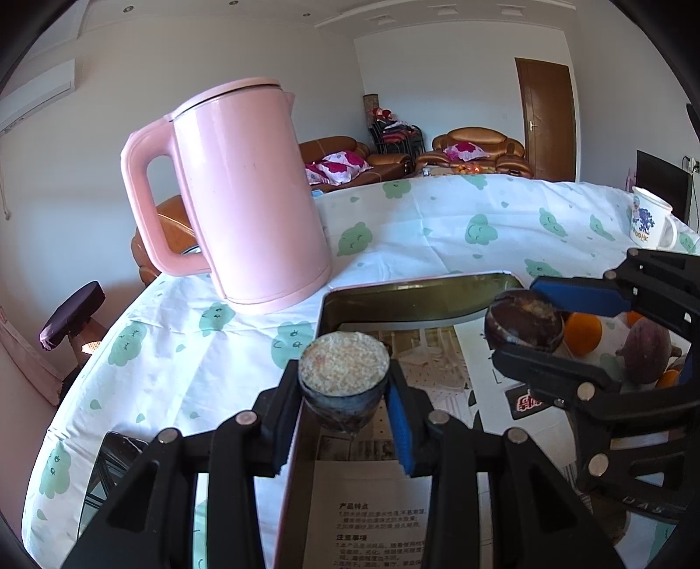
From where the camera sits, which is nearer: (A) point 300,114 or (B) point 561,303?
(B) point 561,303

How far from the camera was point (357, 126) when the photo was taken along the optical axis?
3585 millimetres

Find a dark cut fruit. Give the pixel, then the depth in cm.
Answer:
[344, 363], 10.0 cm

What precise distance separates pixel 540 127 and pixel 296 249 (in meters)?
4.409

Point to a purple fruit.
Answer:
(648, 350)

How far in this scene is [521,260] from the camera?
259 millimetres

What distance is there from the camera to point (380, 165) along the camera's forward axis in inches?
116.39

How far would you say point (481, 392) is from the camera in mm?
150

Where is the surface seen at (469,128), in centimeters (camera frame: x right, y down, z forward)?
(179.9, -243.3, 291.5)

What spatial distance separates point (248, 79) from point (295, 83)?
3.424 metres

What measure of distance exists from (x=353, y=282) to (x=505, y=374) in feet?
0.664

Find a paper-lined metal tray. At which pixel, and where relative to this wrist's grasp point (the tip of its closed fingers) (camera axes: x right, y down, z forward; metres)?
(416, 300), offset (0.056, -0.034, 0.067)

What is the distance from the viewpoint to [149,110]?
4.467 ft

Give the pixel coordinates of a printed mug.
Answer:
(652, 219)

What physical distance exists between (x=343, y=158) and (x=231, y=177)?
284.9cm

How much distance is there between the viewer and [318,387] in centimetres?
9.1

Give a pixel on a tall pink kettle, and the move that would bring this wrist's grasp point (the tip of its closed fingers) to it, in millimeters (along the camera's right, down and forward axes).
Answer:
[250, 197], offset (-82, -126, 86)

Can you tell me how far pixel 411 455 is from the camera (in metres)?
0.067

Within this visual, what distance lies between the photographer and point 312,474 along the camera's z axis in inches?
4.98

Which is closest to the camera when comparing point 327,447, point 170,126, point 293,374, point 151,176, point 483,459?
point 483,459

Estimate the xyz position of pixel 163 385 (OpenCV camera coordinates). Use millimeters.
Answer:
(-169, 82, 202)
